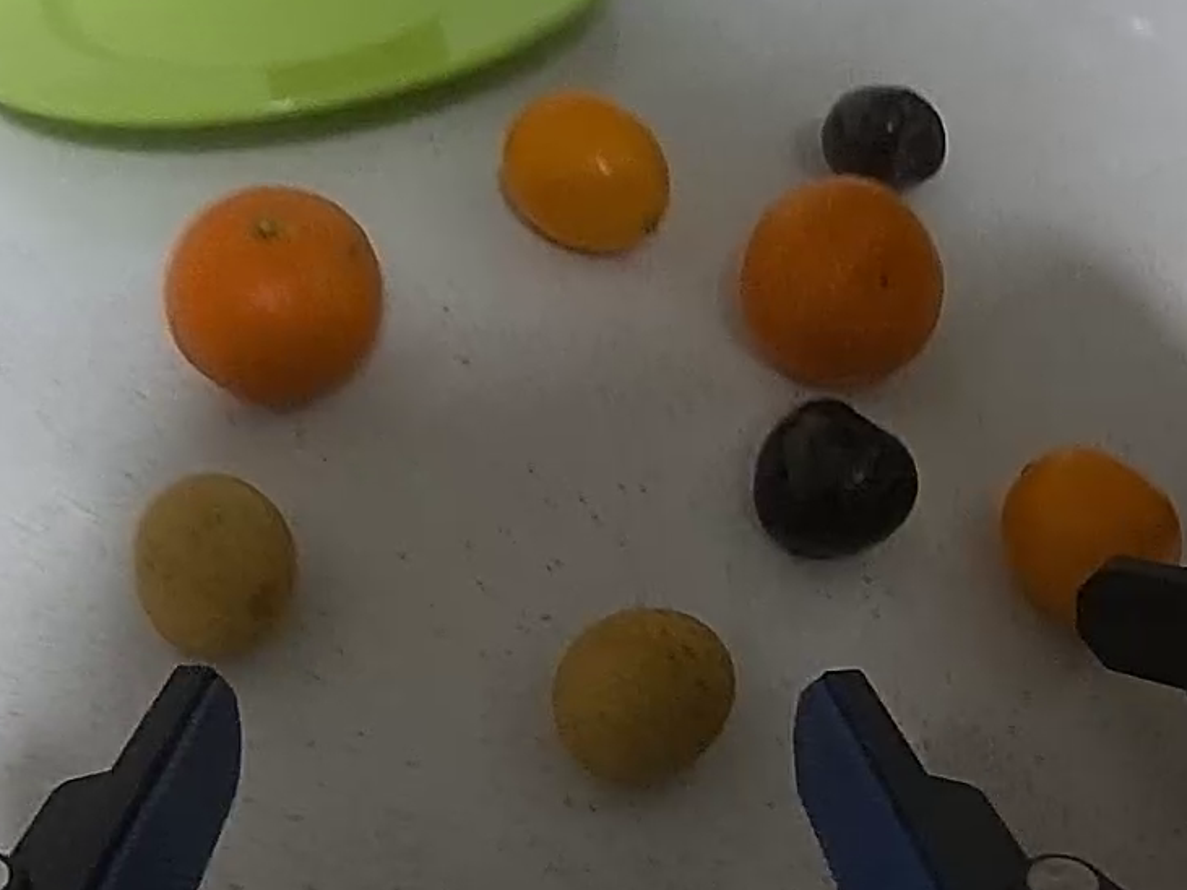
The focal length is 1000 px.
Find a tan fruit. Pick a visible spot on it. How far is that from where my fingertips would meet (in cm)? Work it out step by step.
Where the fingertips would meet: pixel (513, 683), depth ~ 13.1 cm
Tan fruit: pixel (642, 694), depth ~ 13.2 cm
Forward = object depth - fingertip depth = 13.2 - 13.1 = 0.1 cm
Right of the fingertips ~ 1.8 cm
Down from the fingertips ~ 0.2 cm
Total distance = sqrt(forward**2 + right**2 + down**2) = sqrt(0.1**2 + 1.8**2 + 0.2**2) = 1.8 cm
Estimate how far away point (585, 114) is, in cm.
20.0
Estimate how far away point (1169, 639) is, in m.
0.116
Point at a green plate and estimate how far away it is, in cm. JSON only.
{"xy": [140, 8], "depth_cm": 26.7}
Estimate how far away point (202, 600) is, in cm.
14.1
